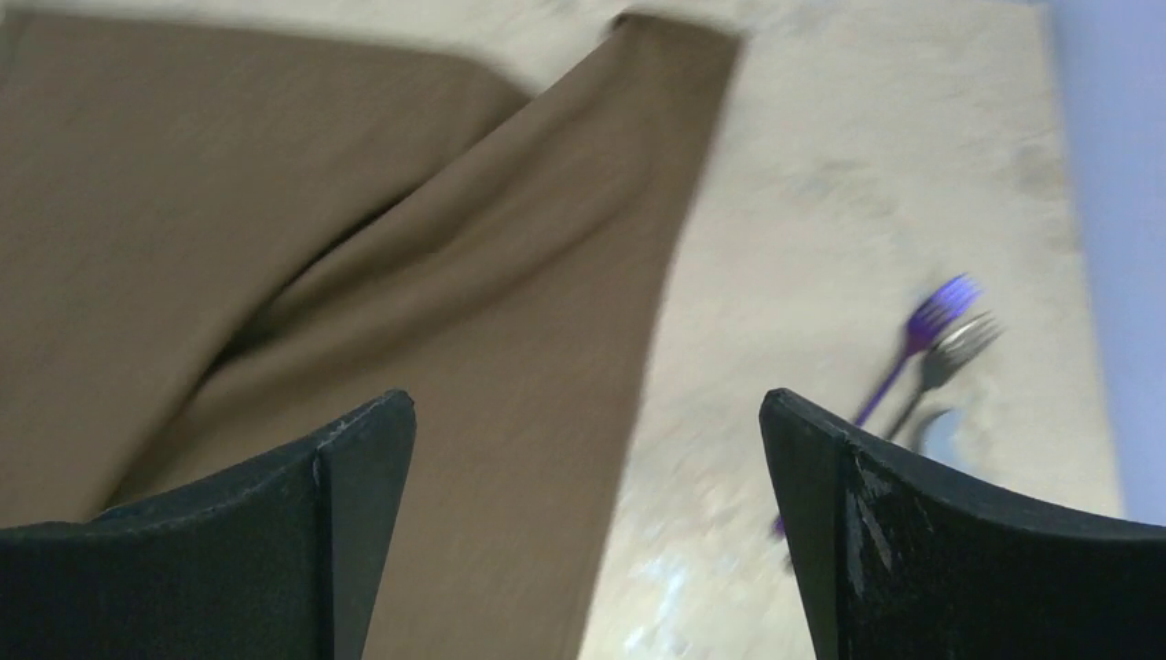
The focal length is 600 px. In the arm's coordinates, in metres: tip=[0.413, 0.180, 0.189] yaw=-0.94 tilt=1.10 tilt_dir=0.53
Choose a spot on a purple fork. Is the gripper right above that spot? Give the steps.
Purple fork: at (945, 305)
Spot straight below the gripper: (522, 432)
Offset right in the picture: about 0.275 m
Offset up in the picture: about 0.085 m
Picture right, in the arm's axes = (cos(yaw), sin(yaw)) = (cos(-0.94), sin(-0.94)) = (0.590, -0.808)
Picture up, in the arm's axes = (-sin(yaw), cos(yaw)) = (0.808, 0.590)
Move = offset right * picture right + offset up * picture up = 0.275 * (0.590, -0.808) + 0.085 * (0.808, 0.590) = (0.231, -0.172) m
Goal = tip + move = (0.413, 0.180) + (0.231, -0.172) = (0.644, 0.008) m
Distance to move = sqrt(0.231^2 + (-0.172)^2) = 0.288 m
Lined up (within 0.02 m)? 0.288 >= 0.02, so no
